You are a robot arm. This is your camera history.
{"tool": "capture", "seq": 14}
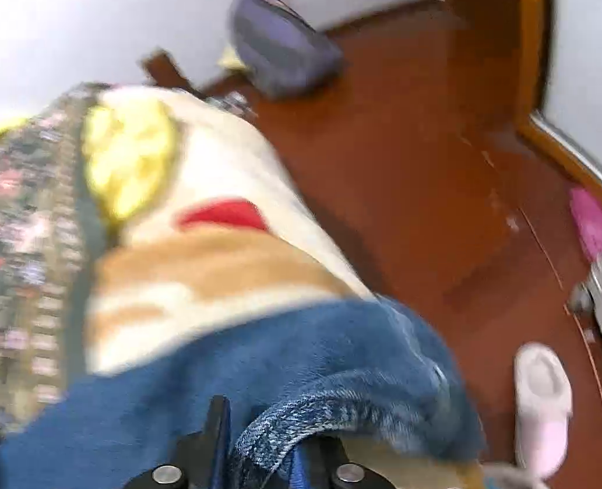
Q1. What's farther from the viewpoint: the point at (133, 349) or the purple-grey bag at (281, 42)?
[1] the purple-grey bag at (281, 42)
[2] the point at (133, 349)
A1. 1

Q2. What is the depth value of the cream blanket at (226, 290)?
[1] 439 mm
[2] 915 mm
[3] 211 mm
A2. 3

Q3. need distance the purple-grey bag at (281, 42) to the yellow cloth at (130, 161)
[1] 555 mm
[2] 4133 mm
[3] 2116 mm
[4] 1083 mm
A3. 4

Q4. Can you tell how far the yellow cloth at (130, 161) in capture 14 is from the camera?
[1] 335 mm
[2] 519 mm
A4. 1

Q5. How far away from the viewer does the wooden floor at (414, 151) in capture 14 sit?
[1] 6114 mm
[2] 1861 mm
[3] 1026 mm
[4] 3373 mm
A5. 3

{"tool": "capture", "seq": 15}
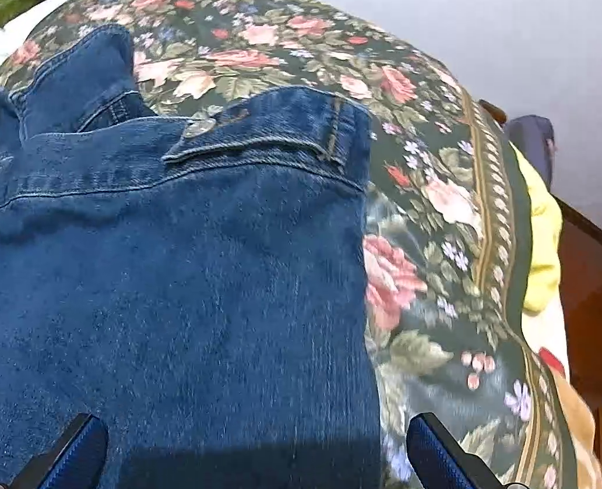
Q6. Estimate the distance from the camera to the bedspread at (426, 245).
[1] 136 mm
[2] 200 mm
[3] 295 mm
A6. 2

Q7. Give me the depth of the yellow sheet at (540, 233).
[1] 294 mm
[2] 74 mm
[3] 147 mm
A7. 1

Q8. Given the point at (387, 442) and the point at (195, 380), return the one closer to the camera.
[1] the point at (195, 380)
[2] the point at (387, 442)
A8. 1

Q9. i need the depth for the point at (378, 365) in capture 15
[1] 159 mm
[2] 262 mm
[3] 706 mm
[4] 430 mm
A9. 1

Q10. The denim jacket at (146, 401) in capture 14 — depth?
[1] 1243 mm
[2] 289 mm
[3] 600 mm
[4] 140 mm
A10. 4

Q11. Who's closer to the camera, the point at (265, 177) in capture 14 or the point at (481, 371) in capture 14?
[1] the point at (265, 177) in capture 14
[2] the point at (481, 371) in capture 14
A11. 1

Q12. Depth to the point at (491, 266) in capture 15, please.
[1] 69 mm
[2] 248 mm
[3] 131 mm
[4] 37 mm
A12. 2

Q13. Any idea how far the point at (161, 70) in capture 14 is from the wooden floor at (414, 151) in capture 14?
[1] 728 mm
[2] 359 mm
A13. 1

